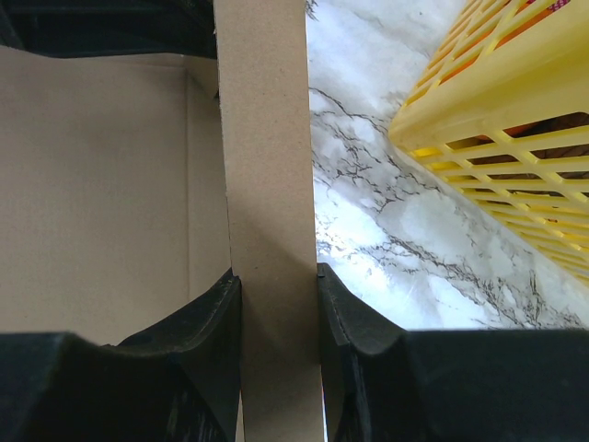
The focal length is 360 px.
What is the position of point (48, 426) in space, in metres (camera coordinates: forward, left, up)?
(0.031, 0.022, -0.018)

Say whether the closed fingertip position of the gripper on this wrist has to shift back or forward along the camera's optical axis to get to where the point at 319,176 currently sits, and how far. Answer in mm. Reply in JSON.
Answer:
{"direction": "forward", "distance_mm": 104}

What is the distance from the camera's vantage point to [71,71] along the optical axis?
0.22m

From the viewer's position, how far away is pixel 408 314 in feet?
0.90

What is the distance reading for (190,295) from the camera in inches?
9.57

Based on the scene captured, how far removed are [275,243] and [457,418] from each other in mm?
94

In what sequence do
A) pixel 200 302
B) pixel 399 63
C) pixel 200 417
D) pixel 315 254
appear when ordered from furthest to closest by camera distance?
pixel 399 63 > pixel 315 254 > pixel 200 302 > pixel 200 417

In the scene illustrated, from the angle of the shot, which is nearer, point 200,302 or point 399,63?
point 200,302

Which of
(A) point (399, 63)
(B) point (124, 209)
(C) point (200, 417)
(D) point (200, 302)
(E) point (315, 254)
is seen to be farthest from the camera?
(A) point (399, 63)

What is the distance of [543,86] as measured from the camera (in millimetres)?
106

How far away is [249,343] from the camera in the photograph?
0.403 ft

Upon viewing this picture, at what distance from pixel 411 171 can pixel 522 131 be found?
0.12 metres

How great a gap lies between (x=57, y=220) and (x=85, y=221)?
0.02m

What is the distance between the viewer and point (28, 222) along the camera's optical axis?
0.726ft

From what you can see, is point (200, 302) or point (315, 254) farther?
point (315, 254)

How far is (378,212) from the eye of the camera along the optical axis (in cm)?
26.3

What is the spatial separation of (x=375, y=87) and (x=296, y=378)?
0.20 metres

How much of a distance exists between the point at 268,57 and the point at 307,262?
0.07m

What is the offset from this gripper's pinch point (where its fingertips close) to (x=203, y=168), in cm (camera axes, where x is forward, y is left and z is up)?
(9.0, 5.6, 5.5)

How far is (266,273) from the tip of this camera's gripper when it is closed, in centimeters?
2.9

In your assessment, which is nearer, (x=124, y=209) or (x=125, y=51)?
(x=125, y=51)

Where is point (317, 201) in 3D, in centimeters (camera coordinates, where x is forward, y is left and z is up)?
(25.4, -1.4, 1.5)

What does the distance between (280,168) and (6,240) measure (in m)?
0.20

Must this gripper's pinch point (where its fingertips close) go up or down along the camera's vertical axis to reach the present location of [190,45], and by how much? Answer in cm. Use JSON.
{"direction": "up", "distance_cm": 9.3}

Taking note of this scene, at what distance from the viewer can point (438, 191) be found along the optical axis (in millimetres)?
270

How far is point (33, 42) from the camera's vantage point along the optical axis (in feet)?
0.42

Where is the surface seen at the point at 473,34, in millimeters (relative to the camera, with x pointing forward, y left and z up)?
(171, -85, 90)
